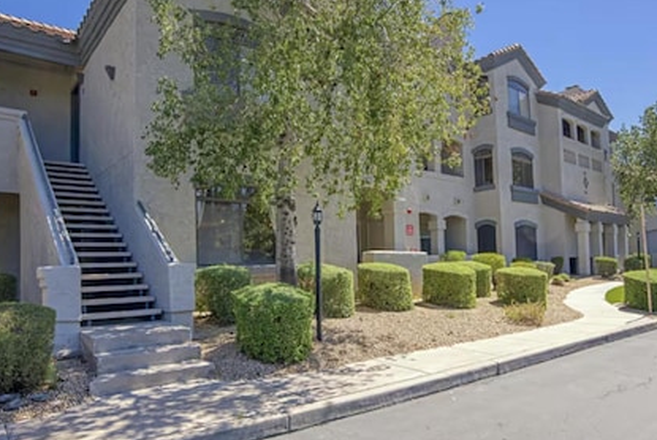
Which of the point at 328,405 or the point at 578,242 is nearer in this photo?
the point at 328,405

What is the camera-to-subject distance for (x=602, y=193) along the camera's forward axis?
3086 centimetres

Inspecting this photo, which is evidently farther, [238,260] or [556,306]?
[556,306]

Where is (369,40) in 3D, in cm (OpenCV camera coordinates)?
(63, -268, 788)

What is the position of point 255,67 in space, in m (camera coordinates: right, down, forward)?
(-1.11, -2.36, 8.26)

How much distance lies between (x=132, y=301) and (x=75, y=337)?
53.2 inches

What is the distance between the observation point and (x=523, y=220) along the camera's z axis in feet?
82.1

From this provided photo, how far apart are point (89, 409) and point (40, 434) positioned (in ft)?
2.48

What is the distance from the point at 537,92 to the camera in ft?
90.1

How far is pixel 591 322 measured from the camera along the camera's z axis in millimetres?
11356

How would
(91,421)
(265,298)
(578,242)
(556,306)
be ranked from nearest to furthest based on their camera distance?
(91,421), (265,298), (556,306), (578,242)

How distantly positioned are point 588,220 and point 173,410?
997 inches

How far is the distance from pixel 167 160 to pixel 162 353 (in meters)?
3.71

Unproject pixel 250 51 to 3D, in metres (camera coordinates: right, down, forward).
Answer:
(-1.24, -2.73, 8.68)

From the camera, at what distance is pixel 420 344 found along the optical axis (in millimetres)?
8720

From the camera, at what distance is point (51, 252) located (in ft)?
29.5

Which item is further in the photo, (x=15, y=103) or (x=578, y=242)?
(x=578, y=242)

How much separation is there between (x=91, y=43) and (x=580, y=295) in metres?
16.6

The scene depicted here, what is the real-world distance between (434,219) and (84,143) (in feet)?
45.9

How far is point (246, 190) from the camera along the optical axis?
38.7ft

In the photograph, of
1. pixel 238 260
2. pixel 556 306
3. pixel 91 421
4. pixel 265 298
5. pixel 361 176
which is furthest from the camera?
pixel 556 306

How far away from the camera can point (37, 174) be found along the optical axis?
10.7 meters

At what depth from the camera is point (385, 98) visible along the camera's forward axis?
810 centimetres
